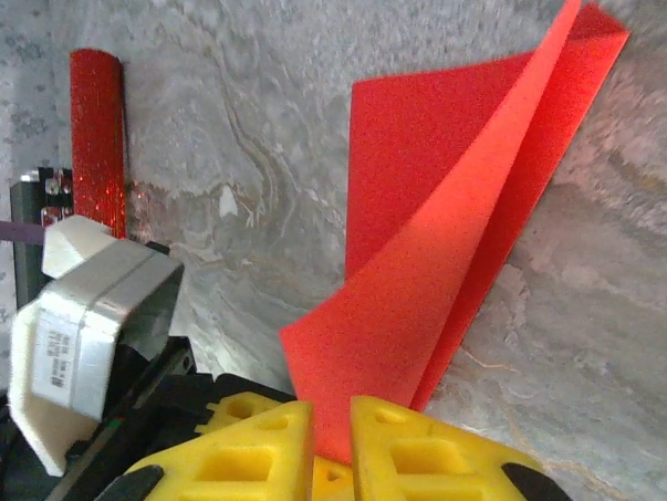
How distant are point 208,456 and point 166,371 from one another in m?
0.13

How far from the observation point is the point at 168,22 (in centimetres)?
29.5

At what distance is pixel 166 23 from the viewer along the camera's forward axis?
298 millimetres

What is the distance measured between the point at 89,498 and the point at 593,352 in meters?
0.15

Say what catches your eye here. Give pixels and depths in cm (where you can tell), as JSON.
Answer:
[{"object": "red paper sheet", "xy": [437, 211]}, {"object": "red stick", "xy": [97, 134], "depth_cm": 35.3}]

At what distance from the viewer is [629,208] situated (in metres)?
0.10

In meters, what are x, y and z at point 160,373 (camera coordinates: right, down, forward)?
(-0.074, 0.053, 0.183)

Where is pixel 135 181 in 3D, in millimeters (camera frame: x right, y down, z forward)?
(-169, -58, 365)

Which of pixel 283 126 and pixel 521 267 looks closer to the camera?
pixel 521 267

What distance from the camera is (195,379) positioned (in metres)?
0.17

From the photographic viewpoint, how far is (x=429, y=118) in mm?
135

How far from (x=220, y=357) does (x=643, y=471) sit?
0.699 ft

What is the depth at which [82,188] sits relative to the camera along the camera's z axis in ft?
1.15

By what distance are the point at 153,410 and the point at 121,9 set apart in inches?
14.45

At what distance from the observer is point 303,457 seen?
0.07m

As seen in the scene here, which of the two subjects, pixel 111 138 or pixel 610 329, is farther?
pixel 111 138

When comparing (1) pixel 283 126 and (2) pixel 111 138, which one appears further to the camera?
(2) pixel 111 138

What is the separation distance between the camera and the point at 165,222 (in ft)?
1.04
